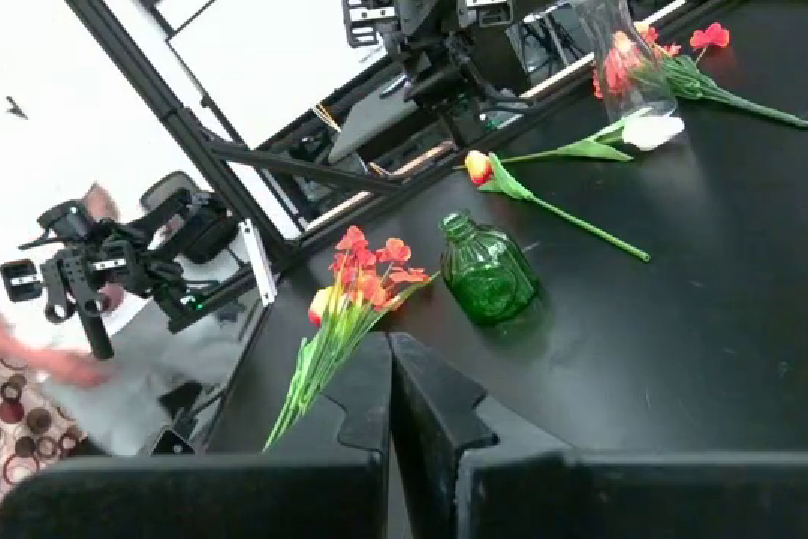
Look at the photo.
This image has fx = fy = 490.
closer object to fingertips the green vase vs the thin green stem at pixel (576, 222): the green vase
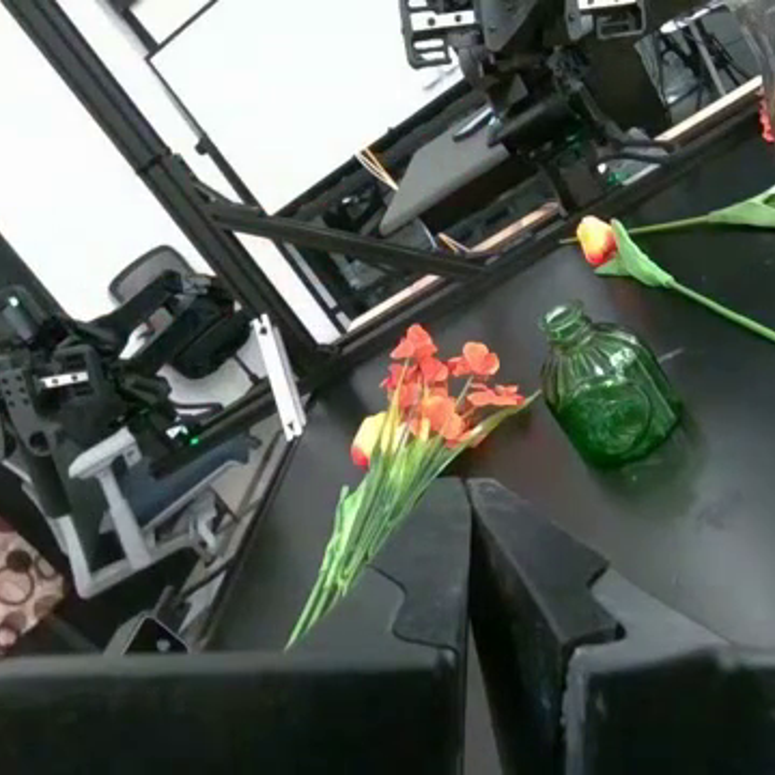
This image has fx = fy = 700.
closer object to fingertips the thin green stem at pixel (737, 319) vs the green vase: the green vase
